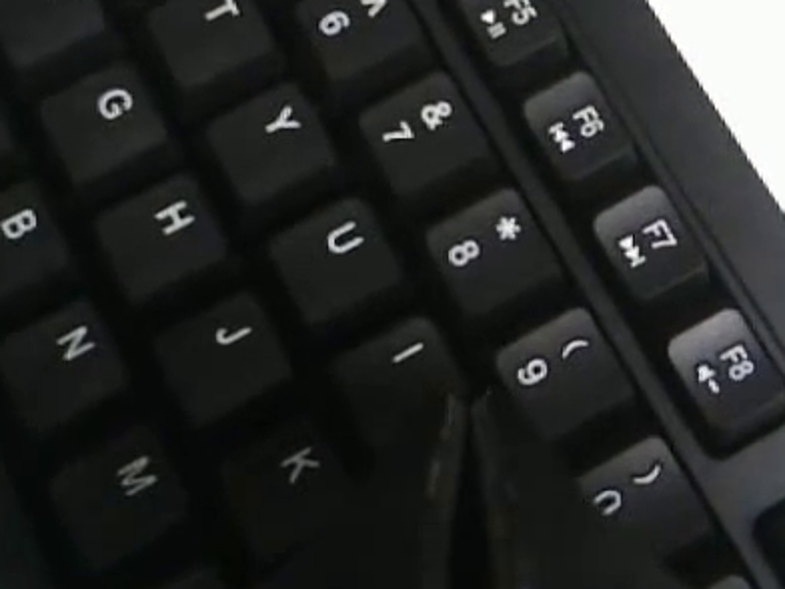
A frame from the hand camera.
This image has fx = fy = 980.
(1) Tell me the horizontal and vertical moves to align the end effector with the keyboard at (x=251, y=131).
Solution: Move 29 mm left and 40 mm up.
